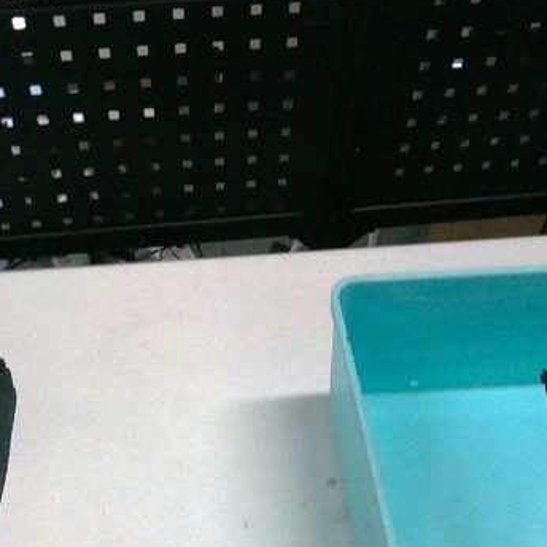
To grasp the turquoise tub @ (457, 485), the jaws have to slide right.
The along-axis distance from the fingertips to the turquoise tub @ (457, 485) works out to 14.9 centimeters.
